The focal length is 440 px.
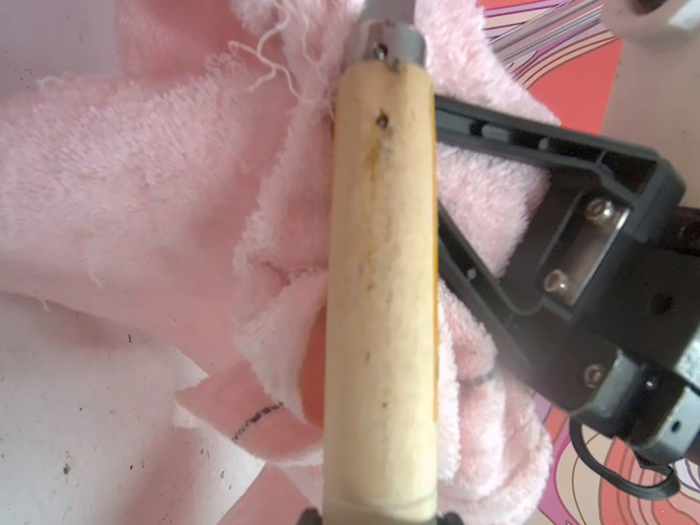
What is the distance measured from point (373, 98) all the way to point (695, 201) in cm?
10.9

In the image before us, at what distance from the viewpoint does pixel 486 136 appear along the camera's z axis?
114 mm

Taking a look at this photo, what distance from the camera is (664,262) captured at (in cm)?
11.1

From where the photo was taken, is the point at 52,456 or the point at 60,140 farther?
the point at 52,456

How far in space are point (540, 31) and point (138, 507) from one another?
842 mm

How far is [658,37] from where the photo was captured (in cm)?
13.8

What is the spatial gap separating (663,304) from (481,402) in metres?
0.052

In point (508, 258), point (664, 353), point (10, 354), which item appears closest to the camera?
point (664, 353)

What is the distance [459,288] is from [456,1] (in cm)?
6.6

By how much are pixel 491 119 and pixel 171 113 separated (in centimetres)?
8.0

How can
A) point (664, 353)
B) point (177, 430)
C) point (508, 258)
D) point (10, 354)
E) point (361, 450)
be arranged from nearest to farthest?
point (361, 450) → point (664, 353) → point (508, 258) → point (10, 354) → point (177, 430)

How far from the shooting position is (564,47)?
750 millimetres

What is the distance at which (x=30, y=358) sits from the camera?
0.201 meters

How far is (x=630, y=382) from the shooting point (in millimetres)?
105

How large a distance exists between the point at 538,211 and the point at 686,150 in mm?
53

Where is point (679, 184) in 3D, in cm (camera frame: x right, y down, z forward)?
(8.9, -2.0, 11.6)

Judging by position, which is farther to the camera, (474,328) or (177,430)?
(177,430)

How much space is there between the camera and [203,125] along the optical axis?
11.5 centimetres

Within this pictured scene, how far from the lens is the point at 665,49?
0.140 m

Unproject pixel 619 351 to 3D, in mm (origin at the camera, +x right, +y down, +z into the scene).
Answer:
(66, 21, 104)

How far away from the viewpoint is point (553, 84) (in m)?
0.750

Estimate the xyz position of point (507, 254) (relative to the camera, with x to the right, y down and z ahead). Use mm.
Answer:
(46, -2, 126)
